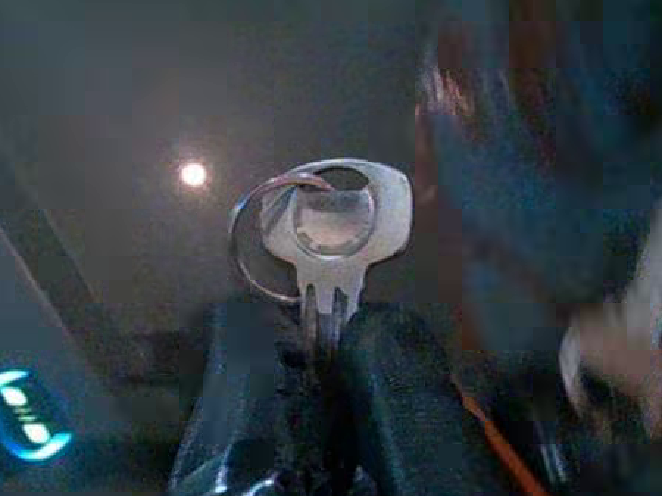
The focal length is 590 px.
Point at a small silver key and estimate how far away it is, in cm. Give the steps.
Location: (330, 234)
Endpoints: (263, 198), (367, 268)
Apparent size = √((367 - 263)² + (268 - 198)²) = 125 px
Actual size ≈ 2.3 cm
Distance = focal length × actual size / apparent size = 590 × 2.3 / 125 = 10.9 cm
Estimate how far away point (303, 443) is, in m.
0.064
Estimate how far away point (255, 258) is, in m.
0.111
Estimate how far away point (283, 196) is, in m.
0.108
